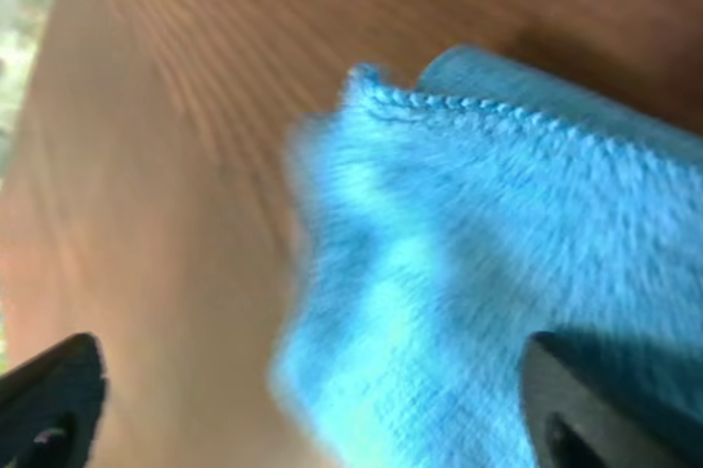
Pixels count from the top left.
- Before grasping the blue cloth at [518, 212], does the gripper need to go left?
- no
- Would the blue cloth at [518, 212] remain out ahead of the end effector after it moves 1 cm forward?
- yes
